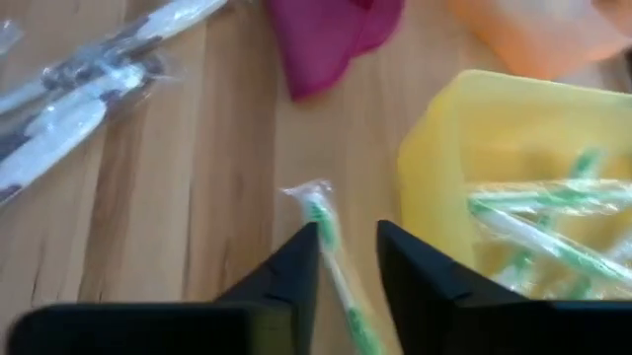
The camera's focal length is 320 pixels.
Which one is the hand closer to, the green-bristled toothbrush seen at (319, 212) or the yellow bin seen at (508, 127)? -> green-bristled toothbrush
How far is the magenta cloth seen at (328, 30) from the fingertips, broken down into sideways, up-down and forward-back in centimetres? Count right and up and forward as positive. -> (-0.7, +7.2, +12.4)
